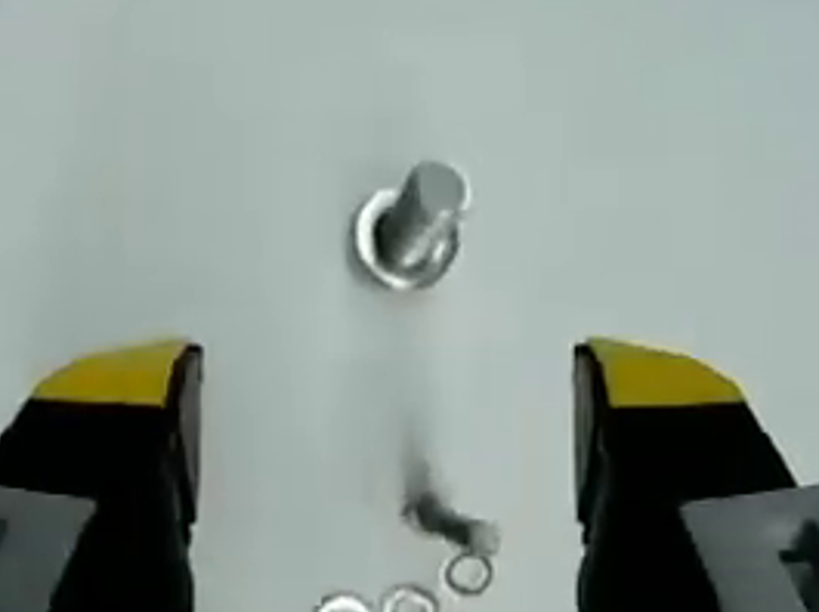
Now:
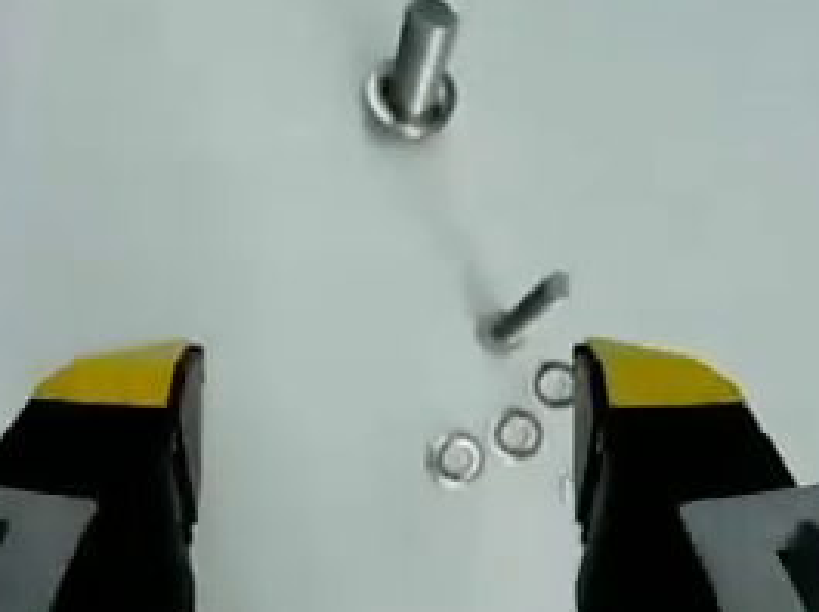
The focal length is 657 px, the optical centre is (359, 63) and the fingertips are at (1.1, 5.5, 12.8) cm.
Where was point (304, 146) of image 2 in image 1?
[283, 261]
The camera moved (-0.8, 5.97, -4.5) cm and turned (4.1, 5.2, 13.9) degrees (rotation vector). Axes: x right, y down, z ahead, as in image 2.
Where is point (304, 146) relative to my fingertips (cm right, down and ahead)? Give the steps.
Match in image 1: (283, 261)
Lens distortion: small
Without the rotation = (283, 261) rotated by (-4.1, -5.2, -13.9) degrees = (277, 336)
Shift in y = 336 - 146 = 190 px
Pixels from centre = 336 - 63 = 273 px
Depth = (focal length * move down - pixels from centre * move ahead) / shift = (657 * 5.97 - 273 * (-4.5)) / 190 = (3922.29 - (-1228.5)) / 190 = 5150.79 / 190 = 27.1 cm
Right of the camera = (x - centre x) * depth / focal length = (304 - 359) * 27.1 / 657 = -2.3 cm
Down from the camera = (y - centre y) * depth / focal length = (146 - 63) * 27.1 / 657 = 3.4 cm
Offset = (right, down, depth) - fingertips = (-2.3, 3.4, 27.1) - (1.1, 5.5, 12.8) = (-3.4, -2.1, 14.3) cm
Between the fingers? no
